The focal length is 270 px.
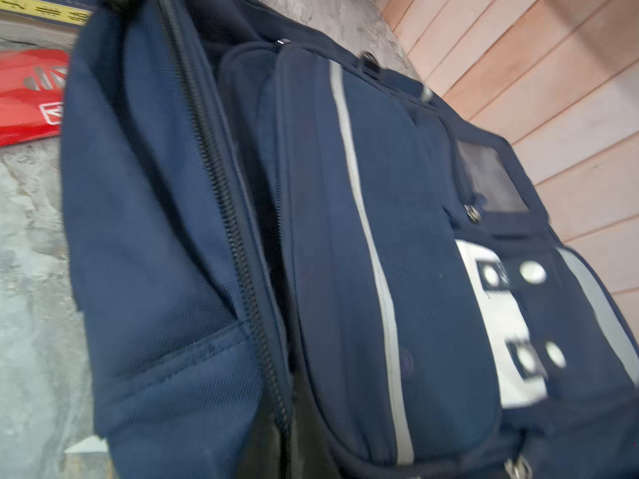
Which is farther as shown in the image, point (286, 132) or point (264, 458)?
point (286, 132)

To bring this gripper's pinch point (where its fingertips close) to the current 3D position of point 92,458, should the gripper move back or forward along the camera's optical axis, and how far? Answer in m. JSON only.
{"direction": "forward", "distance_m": 0.030}

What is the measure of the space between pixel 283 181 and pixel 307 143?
0.097ft

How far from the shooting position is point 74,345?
0.14m

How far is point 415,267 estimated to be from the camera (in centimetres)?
16.6

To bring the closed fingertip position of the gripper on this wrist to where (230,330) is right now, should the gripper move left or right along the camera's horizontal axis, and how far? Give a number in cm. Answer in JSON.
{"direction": "left", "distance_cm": 1.8}

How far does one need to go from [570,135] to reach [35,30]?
0.59 meters

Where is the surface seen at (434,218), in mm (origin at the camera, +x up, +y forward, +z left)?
(14, 196, -77)

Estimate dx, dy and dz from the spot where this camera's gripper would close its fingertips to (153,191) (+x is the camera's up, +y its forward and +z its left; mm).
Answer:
(66, 2, 50)

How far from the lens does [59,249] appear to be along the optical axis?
14.9 centimetres

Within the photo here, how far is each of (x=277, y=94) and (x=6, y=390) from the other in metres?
0.20

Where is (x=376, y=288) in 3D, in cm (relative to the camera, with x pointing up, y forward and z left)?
(-2.3, 14.1, -2.7)

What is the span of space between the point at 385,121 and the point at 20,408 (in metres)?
0.27

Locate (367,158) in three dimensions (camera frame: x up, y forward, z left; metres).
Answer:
(0.046, 0.167, -0.028)

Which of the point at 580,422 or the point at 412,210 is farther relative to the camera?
the point at 580,422

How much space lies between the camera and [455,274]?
18.8cm

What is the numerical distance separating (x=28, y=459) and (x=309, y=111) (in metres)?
0.21

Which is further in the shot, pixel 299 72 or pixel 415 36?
pixel 415 36

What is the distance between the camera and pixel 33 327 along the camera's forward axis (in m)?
0.13

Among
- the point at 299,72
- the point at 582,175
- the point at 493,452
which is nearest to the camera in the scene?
the point at 299,72

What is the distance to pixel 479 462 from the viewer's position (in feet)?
0.52

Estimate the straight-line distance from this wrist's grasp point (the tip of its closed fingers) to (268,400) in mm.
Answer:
19

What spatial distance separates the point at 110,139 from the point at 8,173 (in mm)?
135

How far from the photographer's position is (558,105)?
396 millimetres

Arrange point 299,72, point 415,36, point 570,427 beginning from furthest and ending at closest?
point 415,36, point 570,427, point 299,72

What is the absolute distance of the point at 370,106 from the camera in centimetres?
18.9

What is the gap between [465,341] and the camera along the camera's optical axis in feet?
0.57
